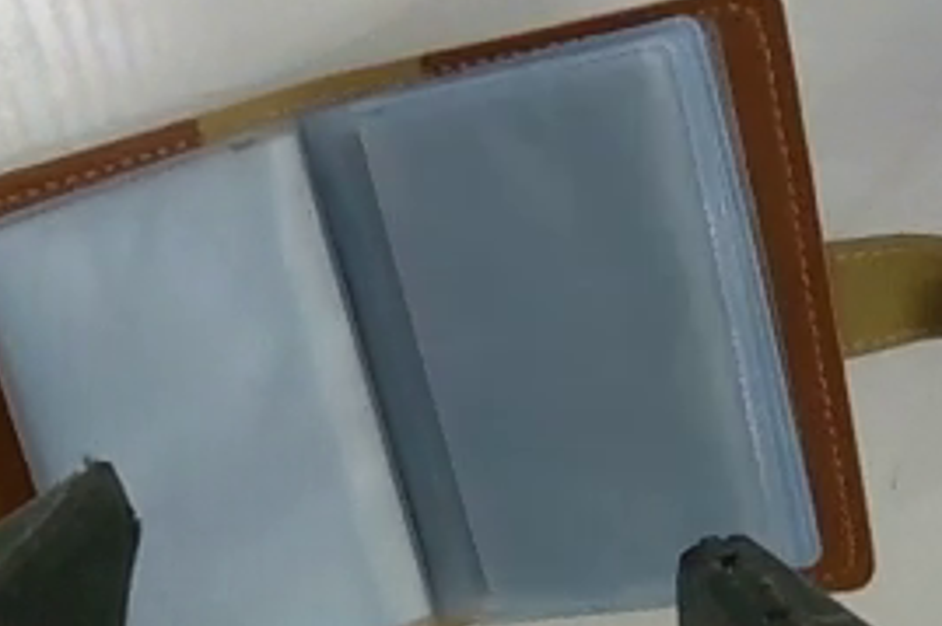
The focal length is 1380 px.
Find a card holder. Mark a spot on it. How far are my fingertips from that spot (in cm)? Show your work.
Where the fingertips would meet: at (401, 567), depth ~ 14.9 cm
Card holder: at (446, 333), depth ~ 22.1 cm
Forward = object depth - fingertip depth = 22.1 - 14.9 = 7.2 cm
Right of the fingertips ~ 0.4 cm
Down from the fingertips ~ -2.8 cm
Total distance = sqrt(forward**2 + right**2 + down**2) = sqrt(7.2**2 + 0.4**2 + (-2.8)**2) = 7.7 cm
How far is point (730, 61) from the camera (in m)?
0.206
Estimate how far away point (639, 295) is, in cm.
20.6
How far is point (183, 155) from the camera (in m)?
0.216
